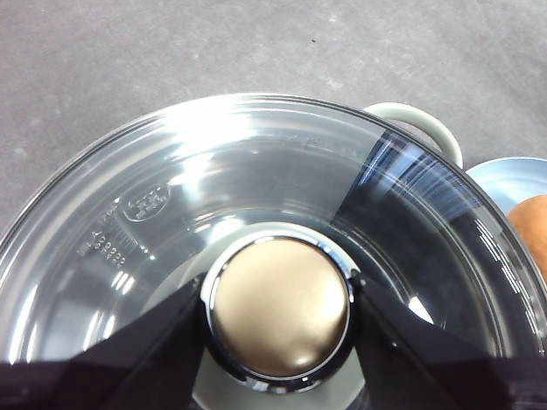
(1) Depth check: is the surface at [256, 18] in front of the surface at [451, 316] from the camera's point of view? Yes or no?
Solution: no
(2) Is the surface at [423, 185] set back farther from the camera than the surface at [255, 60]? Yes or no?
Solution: no
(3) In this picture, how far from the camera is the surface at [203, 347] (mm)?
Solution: about 114 mm
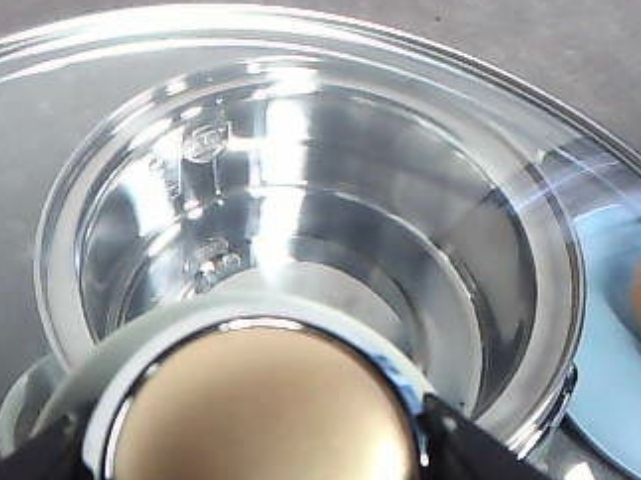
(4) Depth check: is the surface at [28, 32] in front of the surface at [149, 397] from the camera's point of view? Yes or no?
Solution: no
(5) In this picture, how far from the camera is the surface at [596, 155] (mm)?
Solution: about 192 mm
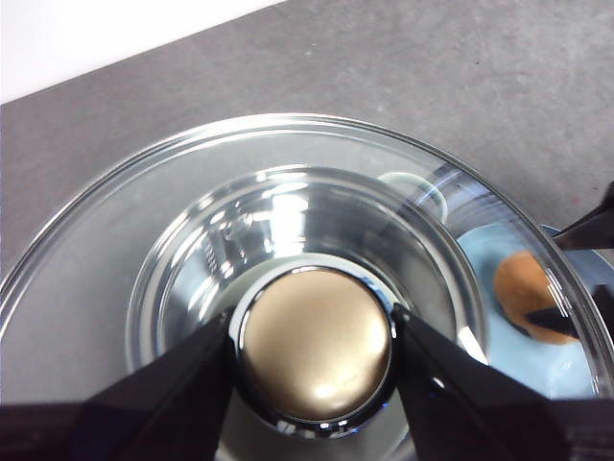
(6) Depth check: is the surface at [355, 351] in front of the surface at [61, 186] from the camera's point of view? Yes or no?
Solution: yes
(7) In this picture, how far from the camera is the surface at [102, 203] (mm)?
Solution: about 181 mm
